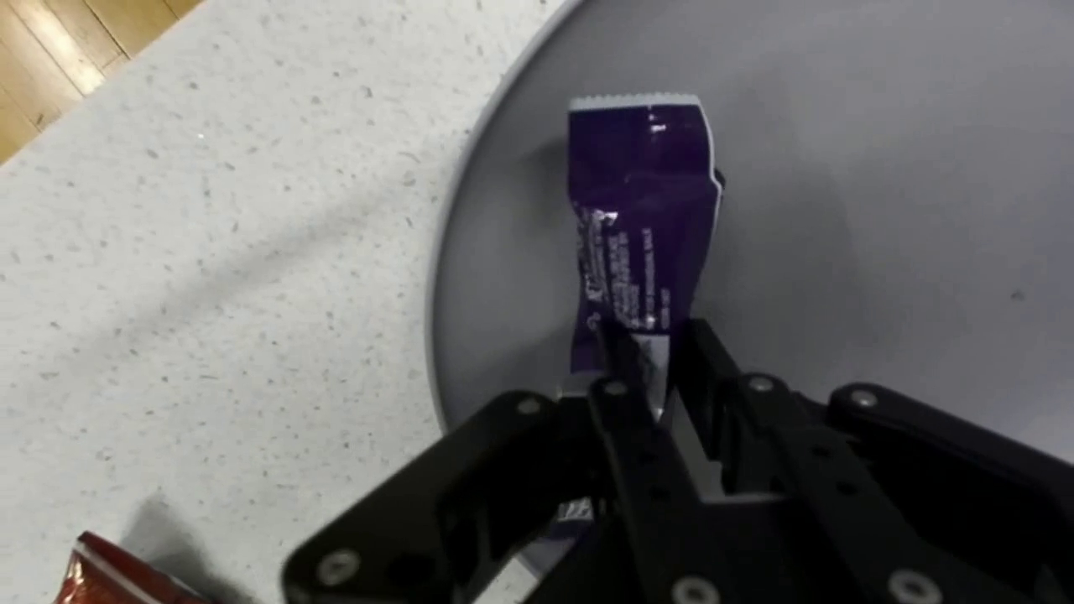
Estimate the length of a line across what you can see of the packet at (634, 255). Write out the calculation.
Physical size ≈ 3.0 cm
Edge pixels: (578, 255), (706, 255)
Size in the image = 706 - 578 = 128 px
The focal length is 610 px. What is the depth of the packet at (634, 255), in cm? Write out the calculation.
Depth = focal length × physical size / size in the image = 610 × 3.0 / 128 = 14.3 cm
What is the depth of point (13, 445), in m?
0.236
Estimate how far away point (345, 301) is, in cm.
20.0
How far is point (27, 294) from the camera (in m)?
0.209
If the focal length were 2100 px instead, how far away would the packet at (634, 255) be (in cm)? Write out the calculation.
Depth = focal length × physical size / size in the image = 2100 × 3.0 / 128 = 49.2 cm
